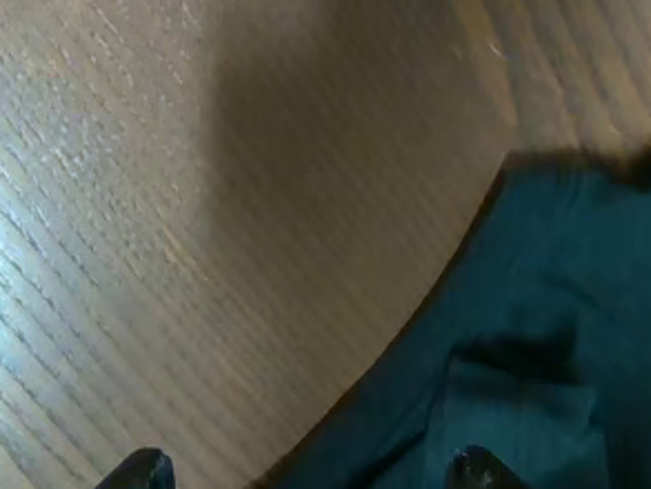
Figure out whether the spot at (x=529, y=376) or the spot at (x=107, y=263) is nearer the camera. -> spot at (x=107, y=263)
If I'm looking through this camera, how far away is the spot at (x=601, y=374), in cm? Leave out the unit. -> 24.6
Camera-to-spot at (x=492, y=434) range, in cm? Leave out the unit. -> 21.9
